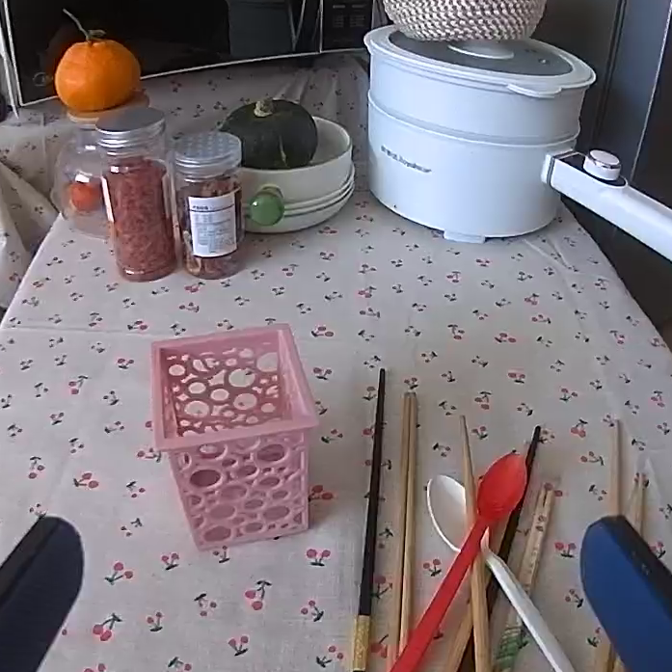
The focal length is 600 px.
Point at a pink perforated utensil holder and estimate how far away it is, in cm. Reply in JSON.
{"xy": [245, 470], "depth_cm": 29.0}
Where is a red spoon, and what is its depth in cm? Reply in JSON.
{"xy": [501, 487], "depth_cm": 33.6}
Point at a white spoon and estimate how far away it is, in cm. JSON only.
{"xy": [448, 499], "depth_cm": 35.0}
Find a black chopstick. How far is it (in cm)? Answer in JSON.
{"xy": [373, 499], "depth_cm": 35.3}
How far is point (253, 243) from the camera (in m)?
0.566
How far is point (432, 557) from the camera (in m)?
0.326
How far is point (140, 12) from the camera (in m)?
0.552
